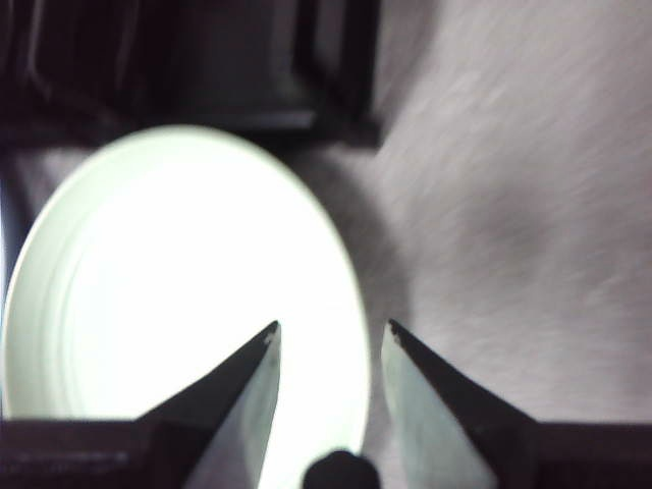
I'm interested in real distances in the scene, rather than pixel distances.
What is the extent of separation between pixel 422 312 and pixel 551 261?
0.05m

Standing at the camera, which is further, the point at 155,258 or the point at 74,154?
the point at 74,154

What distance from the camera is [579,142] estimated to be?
0.565 ft

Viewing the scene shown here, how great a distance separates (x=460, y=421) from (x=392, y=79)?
0.16 metres

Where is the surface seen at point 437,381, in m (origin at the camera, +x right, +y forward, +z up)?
(0.021, 0.094, -0.028)

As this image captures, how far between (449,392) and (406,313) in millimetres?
102

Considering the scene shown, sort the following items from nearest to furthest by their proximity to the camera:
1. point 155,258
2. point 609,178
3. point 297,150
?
point 609,178, point 297,150, point 155,258

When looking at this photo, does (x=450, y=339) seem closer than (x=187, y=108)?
Yes

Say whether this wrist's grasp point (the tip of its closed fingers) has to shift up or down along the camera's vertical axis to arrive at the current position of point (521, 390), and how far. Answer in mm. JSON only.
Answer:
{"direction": "down", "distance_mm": 29}

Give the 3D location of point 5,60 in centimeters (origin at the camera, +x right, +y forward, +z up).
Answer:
(-15.5, 21.5, 8.6)

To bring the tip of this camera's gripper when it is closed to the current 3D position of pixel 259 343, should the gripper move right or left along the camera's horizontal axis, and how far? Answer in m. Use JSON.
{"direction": "left", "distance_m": 0.018}

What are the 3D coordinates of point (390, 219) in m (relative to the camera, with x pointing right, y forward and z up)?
(0.025, 0.199, 0.010)

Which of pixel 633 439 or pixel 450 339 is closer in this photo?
pixel 633 439

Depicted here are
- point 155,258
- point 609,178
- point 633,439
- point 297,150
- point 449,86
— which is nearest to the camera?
point 633,439

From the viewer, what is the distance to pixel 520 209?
0.18m

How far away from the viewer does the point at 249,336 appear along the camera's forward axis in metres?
0.22

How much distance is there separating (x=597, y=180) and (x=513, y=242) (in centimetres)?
3.6

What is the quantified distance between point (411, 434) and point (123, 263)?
0.20 metres

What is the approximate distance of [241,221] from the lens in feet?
0.73

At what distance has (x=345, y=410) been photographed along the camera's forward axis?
192mm

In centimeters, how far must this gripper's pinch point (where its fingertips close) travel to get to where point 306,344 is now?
7.6

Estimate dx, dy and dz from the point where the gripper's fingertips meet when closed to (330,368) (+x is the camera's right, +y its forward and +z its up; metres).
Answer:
(-0.001, 0.066, -0.029)

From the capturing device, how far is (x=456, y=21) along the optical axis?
19.7cm

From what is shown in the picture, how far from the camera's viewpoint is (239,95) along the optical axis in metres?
0.23

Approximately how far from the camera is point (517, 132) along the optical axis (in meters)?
0.18

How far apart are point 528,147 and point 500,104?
0.069ft

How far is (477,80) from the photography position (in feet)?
0.62
